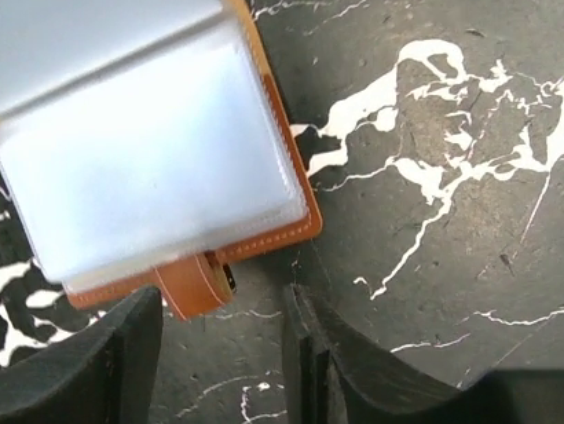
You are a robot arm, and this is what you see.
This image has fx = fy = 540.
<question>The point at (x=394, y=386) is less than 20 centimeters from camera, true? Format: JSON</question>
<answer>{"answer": true}</answer>
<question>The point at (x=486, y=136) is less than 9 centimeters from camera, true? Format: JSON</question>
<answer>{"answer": false}</answer>
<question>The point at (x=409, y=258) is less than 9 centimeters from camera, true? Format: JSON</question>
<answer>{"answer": false}</answer>
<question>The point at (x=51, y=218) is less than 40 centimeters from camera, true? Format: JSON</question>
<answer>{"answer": true}</answer>
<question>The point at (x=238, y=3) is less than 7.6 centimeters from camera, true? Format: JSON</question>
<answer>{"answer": false}</answer>
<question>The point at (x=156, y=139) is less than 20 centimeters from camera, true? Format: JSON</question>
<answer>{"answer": true}</answer>
